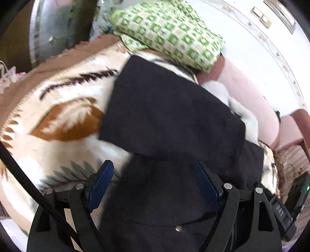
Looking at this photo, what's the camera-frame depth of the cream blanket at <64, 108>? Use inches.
~6.7 in
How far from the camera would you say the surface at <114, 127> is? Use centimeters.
~17.2 cm
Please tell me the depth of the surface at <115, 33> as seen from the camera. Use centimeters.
~41.4 cm
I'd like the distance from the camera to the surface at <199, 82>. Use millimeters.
~524 mm
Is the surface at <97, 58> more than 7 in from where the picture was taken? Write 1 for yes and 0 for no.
1
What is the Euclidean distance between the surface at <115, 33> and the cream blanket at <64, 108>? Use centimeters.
~48.9 cm
